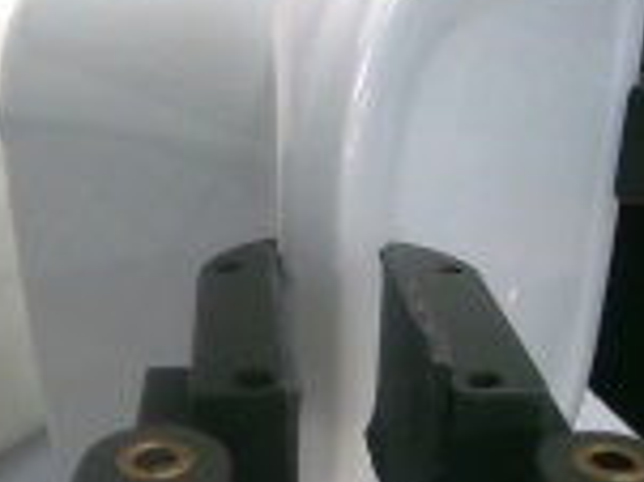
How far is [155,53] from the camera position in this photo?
0.520ft

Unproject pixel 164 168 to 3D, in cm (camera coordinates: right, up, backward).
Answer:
(-2.8, 1.2, -16.2)

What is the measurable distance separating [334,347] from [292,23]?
0.046 meters

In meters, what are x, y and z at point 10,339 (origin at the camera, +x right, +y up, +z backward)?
(-0.133, -0.042, -0.385)

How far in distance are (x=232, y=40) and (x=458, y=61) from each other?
4.2 centimetres

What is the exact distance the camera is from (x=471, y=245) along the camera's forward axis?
0.619 feet

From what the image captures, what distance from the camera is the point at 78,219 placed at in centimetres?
17.7

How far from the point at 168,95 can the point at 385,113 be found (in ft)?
0.143

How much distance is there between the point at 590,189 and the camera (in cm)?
21.8

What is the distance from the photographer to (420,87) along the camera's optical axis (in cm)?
15.3

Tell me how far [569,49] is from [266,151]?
8.2 cm

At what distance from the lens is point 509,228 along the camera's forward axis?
0.198 m

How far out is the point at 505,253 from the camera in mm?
199

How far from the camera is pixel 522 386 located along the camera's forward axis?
0.271 ft

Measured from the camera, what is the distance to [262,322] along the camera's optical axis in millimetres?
96

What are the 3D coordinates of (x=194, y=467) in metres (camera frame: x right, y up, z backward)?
(-0.010, -0.018, -0.072)

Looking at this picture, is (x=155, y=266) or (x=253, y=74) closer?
(x=253, y=74)

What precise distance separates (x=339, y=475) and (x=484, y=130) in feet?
0.251

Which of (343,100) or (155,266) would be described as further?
(155,266)

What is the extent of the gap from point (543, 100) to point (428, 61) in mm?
49
